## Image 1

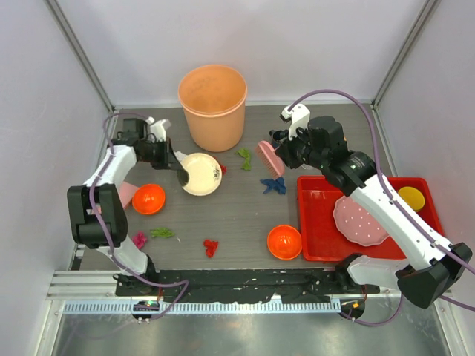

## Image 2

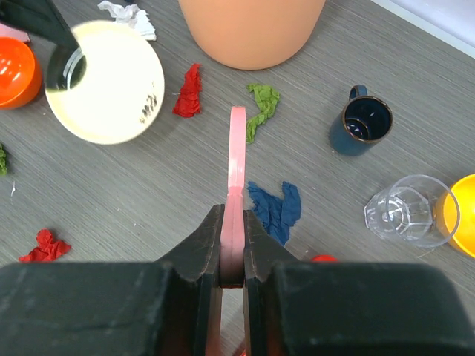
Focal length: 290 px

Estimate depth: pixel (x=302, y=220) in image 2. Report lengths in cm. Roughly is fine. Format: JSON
{"estimate_cm": 42}

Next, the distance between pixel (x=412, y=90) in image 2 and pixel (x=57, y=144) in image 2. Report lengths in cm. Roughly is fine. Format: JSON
{"estimate_cm": 56}

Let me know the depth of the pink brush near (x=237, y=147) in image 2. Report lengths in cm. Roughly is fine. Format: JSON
{"estimate_cm": 17}

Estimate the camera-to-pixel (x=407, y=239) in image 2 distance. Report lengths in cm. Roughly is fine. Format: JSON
{"estimate_cm": 35}

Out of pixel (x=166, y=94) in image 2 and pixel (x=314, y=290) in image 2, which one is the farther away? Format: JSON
{"estimate": "pixel (x=166, y=94) in image 2"}

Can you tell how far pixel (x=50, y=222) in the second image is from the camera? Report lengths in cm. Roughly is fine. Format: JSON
{"estimate_cm": 42}

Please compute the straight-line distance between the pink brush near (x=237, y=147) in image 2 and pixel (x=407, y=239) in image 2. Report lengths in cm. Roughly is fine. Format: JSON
{"estimate_cm": 29}

